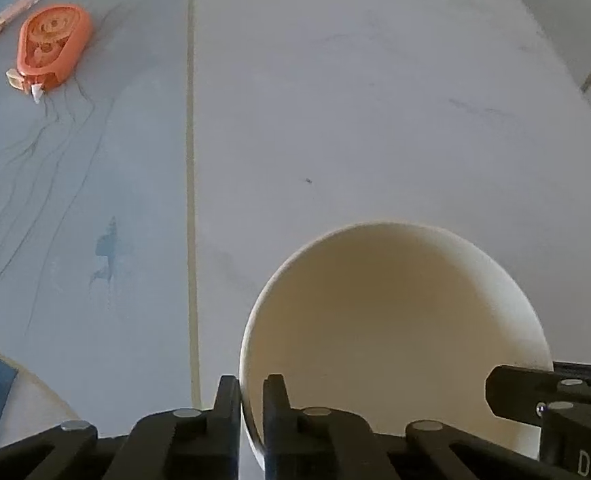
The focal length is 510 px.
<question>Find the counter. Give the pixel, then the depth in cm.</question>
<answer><357, 85>, 31.9 centimeters</answer>
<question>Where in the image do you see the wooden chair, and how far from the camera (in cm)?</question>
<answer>I can't answer that: there isn't a wooden chair in the photo.</answer>
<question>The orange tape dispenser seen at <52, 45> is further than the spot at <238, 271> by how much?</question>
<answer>The orange tape dispenser seen at <52, 45> is more remote from the camera than the spot at <238, 271> by 4.8 centimeters.</answer>
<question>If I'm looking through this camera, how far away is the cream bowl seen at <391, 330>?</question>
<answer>The cream bowl seen at <391, 330> sits 18.4 centimeters from the camera.</answer>
